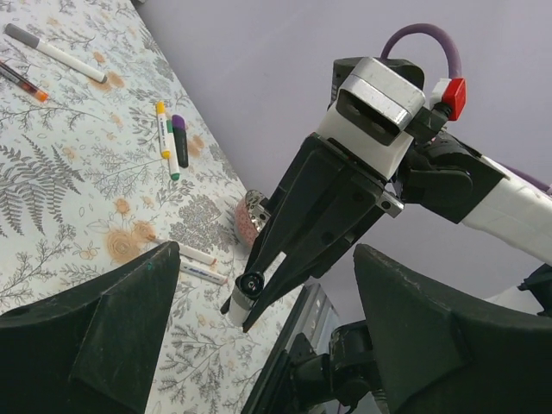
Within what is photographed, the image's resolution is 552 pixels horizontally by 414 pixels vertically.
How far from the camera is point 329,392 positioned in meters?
0.461

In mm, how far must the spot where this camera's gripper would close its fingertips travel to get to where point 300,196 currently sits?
79

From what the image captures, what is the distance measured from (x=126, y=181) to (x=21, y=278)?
0.182 meters

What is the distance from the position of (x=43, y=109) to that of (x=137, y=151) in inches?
4.91

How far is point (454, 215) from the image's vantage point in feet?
0.959

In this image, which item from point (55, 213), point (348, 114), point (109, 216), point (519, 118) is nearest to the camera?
point (348, 114)

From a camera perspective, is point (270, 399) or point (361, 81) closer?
point (361, 81)

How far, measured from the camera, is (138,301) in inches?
4.13

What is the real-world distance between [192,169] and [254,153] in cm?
20.3

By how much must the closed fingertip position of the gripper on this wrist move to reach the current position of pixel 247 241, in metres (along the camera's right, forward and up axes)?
(-0.033, 0.400, -0.032)

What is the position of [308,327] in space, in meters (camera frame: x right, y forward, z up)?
(0.074, 0.643, -0.223)

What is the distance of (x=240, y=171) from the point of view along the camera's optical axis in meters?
0.761

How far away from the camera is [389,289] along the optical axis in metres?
0.107

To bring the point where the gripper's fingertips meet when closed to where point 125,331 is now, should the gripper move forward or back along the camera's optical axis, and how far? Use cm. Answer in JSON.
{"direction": "back", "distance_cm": 5.4}

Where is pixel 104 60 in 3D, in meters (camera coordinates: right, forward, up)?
(-0.253, 0.515, 0.229)

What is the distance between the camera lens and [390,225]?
694 mm

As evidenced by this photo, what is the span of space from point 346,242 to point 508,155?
20.60 inches

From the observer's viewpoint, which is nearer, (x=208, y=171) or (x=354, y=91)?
(x=354, y=91)

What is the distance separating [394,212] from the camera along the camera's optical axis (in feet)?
0.731

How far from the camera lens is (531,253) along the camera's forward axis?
324 millimetres

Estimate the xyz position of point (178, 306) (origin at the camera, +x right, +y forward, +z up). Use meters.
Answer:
(-0.106, 0.396, -0.113)

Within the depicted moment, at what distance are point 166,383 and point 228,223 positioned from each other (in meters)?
0.292

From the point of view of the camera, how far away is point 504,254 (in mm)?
637

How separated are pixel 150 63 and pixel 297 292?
526 mm

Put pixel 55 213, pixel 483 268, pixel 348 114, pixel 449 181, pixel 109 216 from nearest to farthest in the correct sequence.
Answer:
pixel 348 114
pixel 449 181
pixel 55 213
pixel 109 216
pixel 483 268

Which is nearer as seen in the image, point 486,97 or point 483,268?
point 486,97

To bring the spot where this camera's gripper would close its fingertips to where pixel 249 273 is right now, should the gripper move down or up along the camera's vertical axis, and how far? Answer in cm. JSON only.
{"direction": "down", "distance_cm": 2.4}
